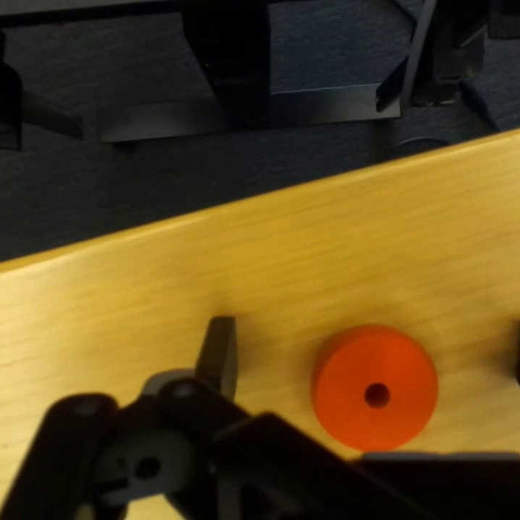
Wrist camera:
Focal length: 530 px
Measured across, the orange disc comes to 3.6 cm.
